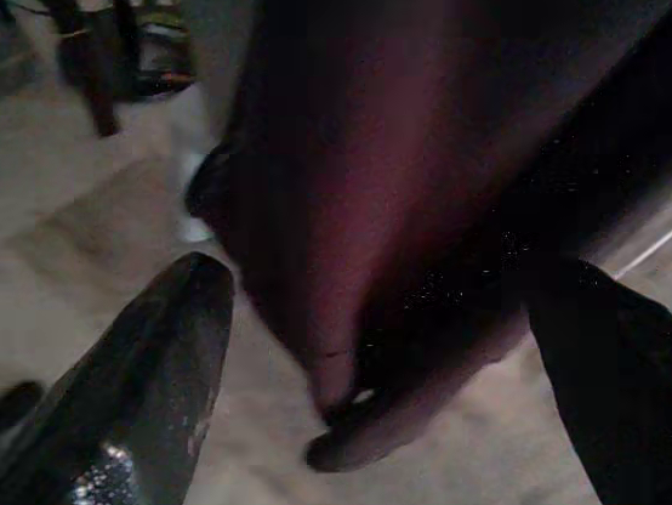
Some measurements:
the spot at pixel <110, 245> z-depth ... 0.858 m.
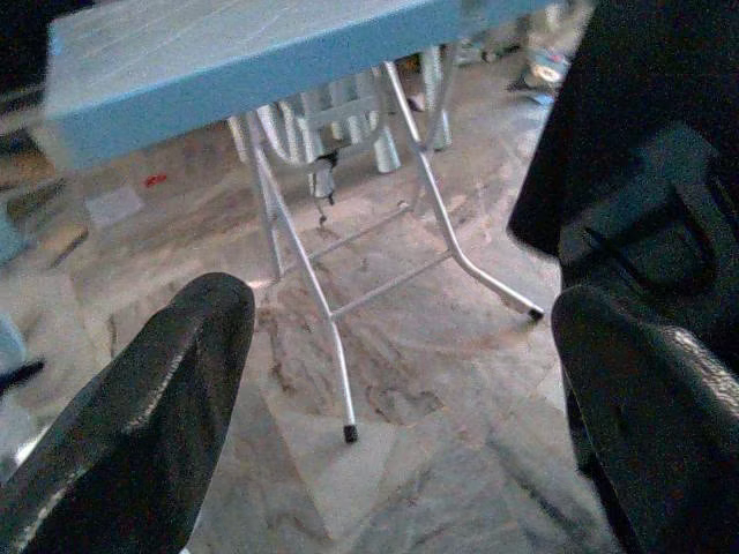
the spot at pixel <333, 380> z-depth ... 1.052 m.
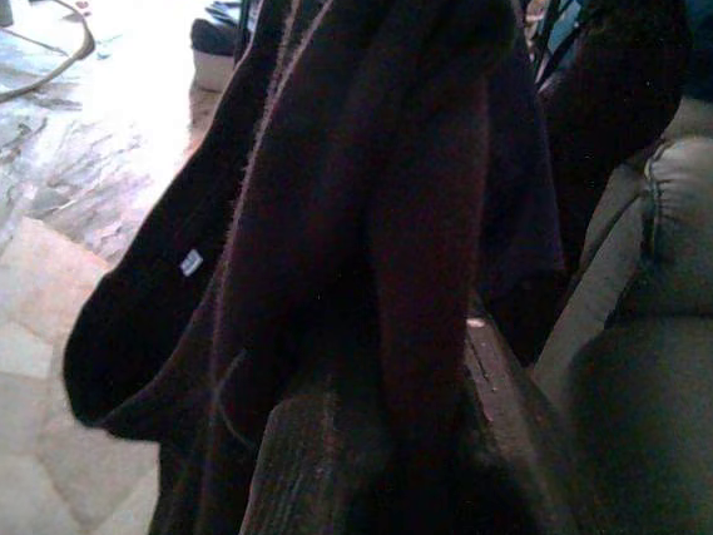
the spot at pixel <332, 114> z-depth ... 0.063 m.
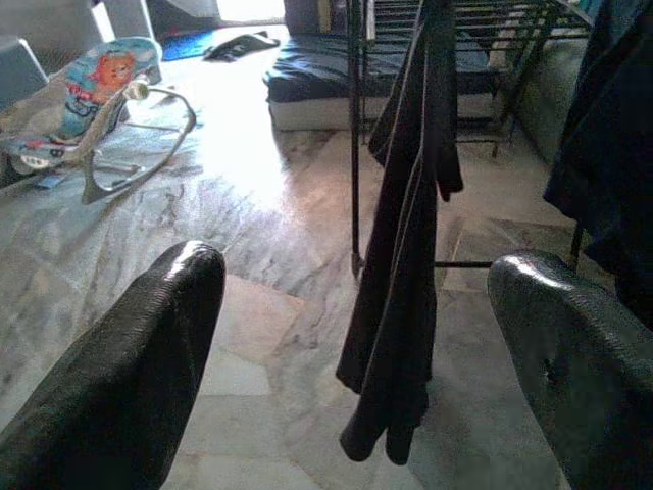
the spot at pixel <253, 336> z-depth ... 0.990 m.
